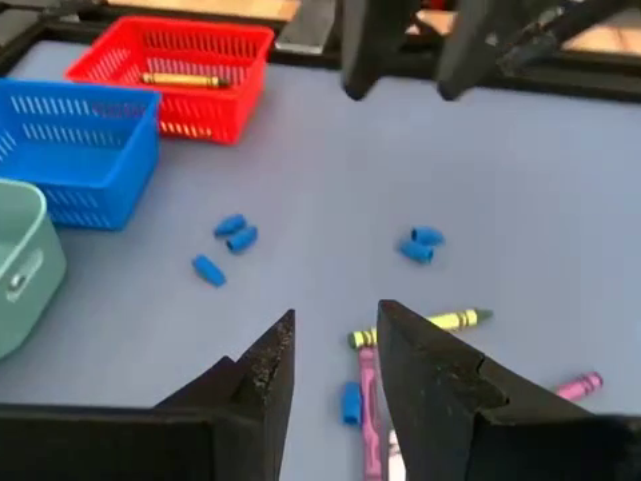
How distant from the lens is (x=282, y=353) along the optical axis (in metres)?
0.075

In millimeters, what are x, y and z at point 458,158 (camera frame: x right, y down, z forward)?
(113, -68, 369)

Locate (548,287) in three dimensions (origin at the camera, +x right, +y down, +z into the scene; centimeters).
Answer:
(14.7, 3.1, 29.1)

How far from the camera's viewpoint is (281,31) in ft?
1.586

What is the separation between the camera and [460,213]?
1.081ft

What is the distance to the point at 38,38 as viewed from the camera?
473 millimetres

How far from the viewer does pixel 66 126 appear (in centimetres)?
34.9

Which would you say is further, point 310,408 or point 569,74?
point 569,74

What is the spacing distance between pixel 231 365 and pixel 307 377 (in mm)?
185

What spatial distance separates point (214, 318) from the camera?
26.5 cm

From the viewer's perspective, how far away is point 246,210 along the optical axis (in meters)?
0.324

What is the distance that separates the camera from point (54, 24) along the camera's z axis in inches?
18.96

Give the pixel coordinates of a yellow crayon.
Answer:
(454,321)

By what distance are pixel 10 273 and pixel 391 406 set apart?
8.55 inches

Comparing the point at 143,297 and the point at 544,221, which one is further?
the point at 544,221

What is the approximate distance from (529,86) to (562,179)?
12.3 centimetres

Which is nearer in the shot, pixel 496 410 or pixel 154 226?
pixel 496 410

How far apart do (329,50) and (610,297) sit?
333mm
